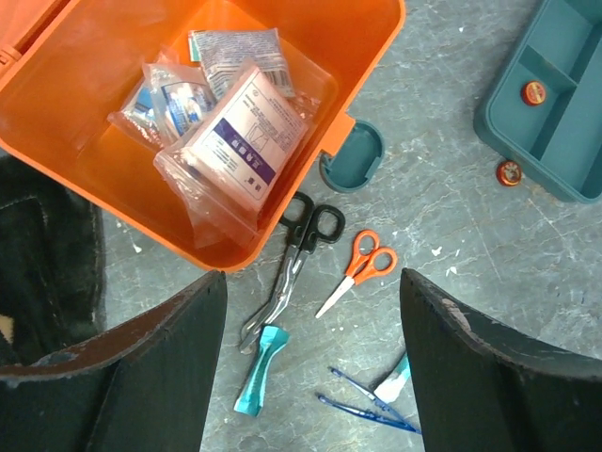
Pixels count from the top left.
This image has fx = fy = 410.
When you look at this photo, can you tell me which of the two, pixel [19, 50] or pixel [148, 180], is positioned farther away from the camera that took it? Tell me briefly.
Pixel [148, 180].

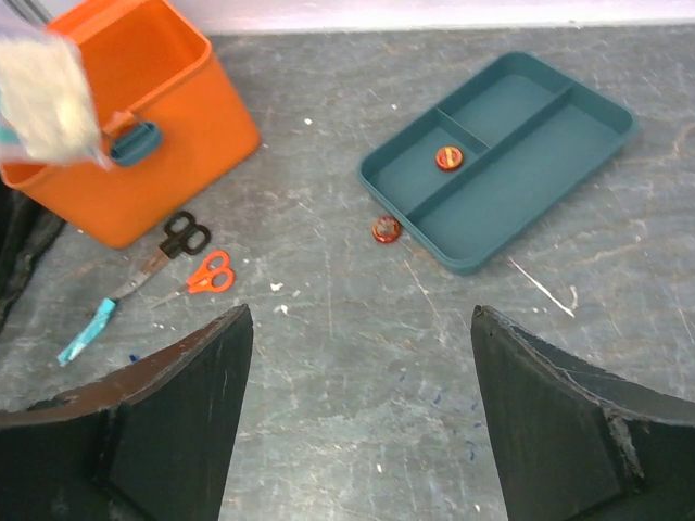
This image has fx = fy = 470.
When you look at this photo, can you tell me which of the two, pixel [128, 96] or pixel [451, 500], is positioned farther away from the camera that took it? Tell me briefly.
Pixel [128, 96].

